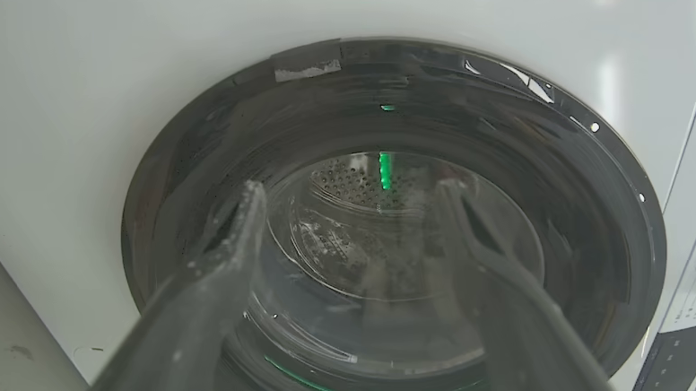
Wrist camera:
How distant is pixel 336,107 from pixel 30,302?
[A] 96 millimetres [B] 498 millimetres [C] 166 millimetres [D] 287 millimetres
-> [B]
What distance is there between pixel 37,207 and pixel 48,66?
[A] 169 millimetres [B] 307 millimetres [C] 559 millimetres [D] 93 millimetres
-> [A]
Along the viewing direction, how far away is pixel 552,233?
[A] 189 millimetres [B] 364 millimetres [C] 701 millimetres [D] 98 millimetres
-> [B]
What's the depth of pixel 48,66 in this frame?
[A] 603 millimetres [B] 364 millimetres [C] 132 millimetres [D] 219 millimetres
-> [B]
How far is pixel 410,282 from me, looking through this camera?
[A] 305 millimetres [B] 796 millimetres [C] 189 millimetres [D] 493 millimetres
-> [D]
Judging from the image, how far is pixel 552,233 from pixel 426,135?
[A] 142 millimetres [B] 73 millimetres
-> [A]
